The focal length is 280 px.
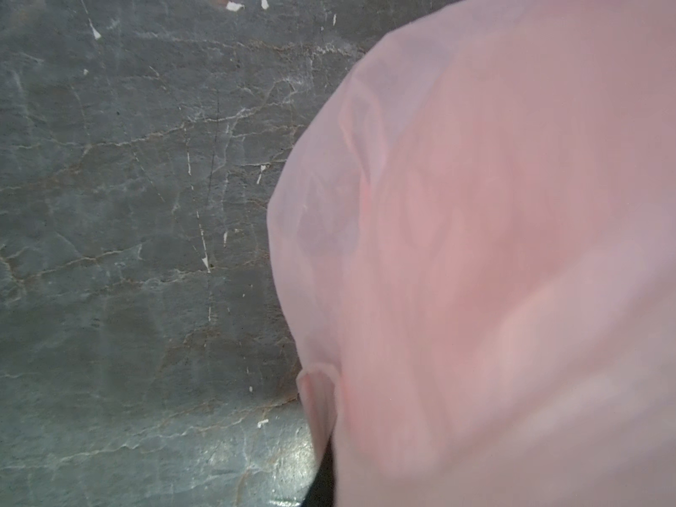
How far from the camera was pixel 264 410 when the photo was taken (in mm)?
129

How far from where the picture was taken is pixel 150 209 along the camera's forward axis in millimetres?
129

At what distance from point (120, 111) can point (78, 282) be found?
0.227 ft

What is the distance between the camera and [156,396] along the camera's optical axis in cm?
12.6

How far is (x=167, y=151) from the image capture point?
0.428 feet

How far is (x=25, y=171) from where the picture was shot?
0.414ft

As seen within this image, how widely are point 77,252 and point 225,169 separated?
6.5cm

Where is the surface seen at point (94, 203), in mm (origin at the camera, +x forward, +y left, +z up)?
(128, 100, 20)

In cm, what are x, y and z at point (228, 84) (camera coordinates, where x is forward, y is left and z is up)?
(13.4, 5.0, 7.3)

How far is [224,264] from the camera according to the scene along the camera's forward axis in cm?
13.0

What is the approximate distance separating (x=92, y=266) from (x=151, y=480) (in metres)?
0.084

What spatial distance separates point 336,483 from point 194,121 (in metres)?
0.139

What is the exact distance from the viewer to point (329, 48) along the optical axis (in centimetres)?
13.8

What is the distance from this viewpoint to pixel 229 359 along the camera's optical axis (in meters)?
0.129

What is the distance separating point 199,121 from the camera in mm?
132

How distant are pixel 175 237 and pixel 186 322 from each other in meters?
0.034

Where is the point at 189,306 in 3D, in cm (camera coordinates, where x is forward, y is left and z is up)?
(12.9, 6.2, -2.1)
